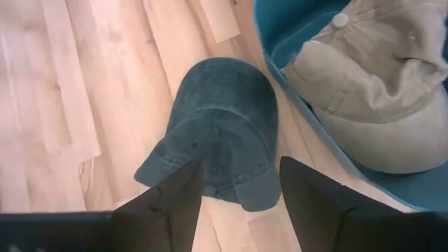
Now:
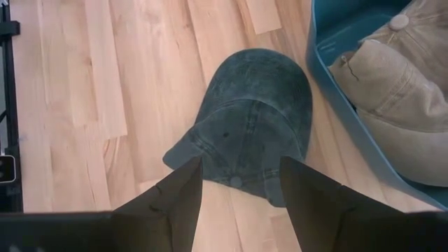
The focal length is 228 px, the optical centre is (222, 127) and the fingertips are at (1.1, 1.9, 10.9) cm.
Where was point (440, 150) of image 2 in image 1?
[395, 139]
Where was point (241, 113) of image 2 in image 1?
[205, 123]
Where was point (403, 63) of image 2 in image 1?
[343, 61]
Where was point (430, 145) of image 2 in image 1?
[385, 135]
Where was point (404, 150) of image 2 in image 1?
[363, 142]
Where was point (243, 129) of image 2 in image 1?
[210, 137]
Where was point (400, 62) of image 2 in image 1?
[339, 60]
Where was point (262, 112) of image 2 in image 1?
[225, 120]
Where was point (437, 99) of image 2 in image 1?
[379, 92]
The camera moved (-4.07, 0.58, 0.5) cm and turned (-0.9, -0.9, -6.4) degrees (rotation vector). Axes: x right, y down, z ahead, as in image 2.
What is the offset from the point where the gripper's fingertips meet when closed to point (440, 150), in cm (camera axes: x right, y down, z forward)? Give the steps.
Same point in image 1: (395, 139)
Lens distortion: small
Without the rotation = (395, 139) rotated by (0.9, 0.9, 6.4) degrees = (398, 155)
Shift in x = 398 - 440 = -42 px
Pixels from centre = 398 - 222 = 176 px
Depth = (focal length · move right - pixels from centre · move ahead) / shift = (228 · (-4.07) - 176 · 0.5) / (-42) = (-927.96 - 88) / (-42) = -1015.96 / (-42) = 24.2 cm
Right of the camera ≈ 23.4 cm
Down from the camera ≈ 2.5 cm
From the fingertips = (right, down, depth) - fingertips = (23.4, 2.5, 24.2) - (1.1, 1.9, 10.9) = (22.3, 0.6, 13.3) cm
Between the fingers? no
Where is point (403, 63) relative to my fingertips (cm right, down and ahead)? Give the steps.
Same point in image 1: (343, 61)
Lens distortion: small
Without the rotation = (343, 61) rotated by (0.9, 0.9, 6.4) degrees = (355, 71)
Shift in x = 355 - 403 = -48 px
Pixels from centre = 355 - 222 = 133 px
Depth = (focal length · move right - pixels from centre · move ahead) / shift = (228 · (-4.07) - 133 · 0.5) / (-48) = (-927.96 - 66.5) / (-48) = -994.46 / (-48) = 20.7 cm
Right of the camera ≈ 16.7 cm
Down from the camera ≈ -5.9 cm
From the fingertips = (right, down, depth) - fingertips = (16.7, -5.9, 20.7) - (1.1, 1.9, 10.9) = (15.6, -7.8, 9.8) cm
Between the fingers? no
